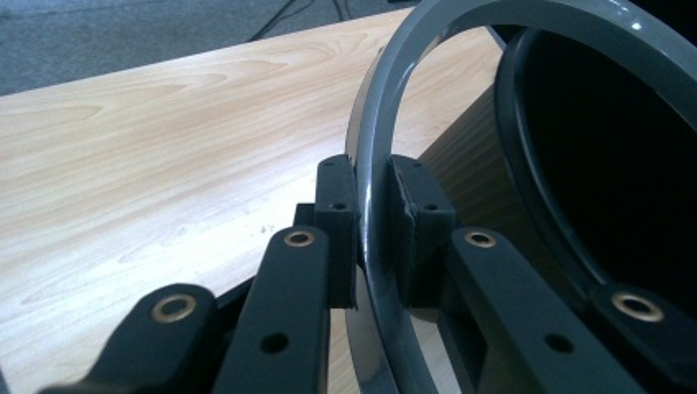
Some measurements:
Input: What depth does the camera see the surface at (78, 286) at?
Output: Close to 323 mm.
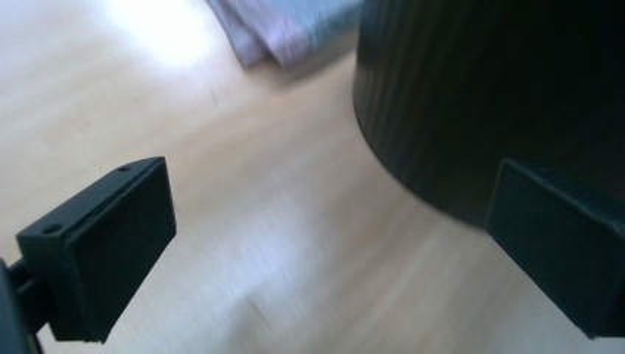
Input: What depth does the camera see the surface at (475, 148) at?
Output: Close to 128 mm.
